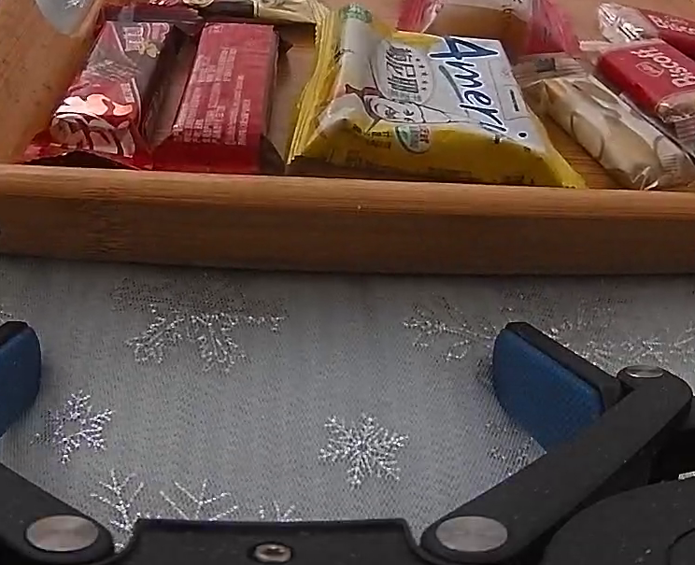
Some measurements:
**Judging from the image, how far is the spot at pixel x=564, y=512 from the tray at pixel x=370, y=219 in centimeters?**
about 10.2 cm

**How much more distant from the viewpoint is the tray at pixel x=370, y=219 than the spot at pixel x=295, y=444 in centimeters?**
about 2.3 cm

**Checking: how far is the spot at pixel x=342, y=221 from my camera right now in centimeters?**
about 16.2 cm

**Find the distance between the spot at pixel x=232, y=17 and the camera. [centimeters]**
about 24.4 cm

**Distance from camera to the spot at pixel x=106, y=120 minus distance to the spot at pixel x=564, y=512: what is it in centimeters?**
about 10.5 cm

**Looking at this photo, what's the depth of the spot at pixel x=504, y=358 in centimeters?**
about 14.2 cm

